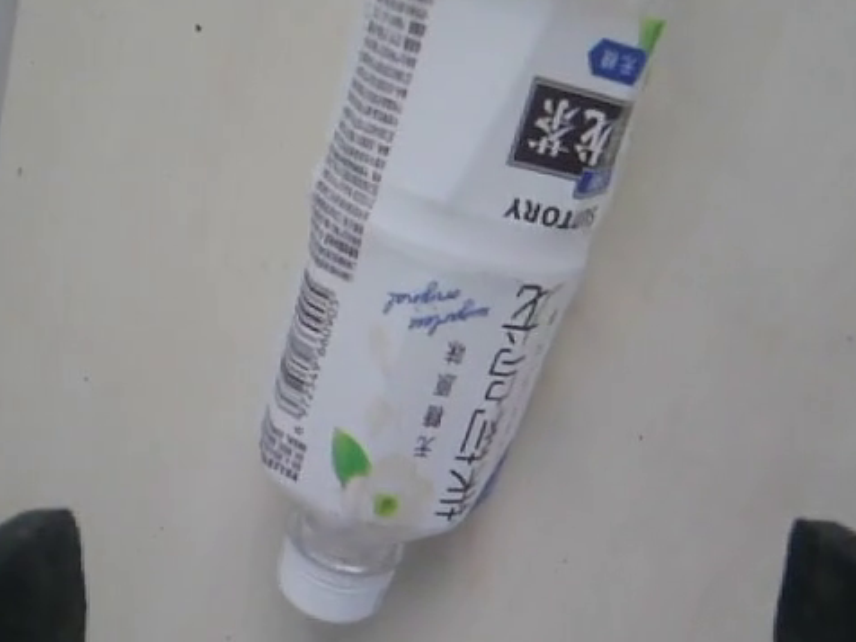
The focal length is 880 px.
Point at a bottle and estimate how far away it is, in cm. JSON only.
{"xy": [437, 292], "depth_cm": 17.4}
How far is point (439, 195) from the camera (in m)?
0.167
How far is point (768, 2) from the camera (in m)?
0.191
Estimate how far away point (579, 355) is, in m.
0.226
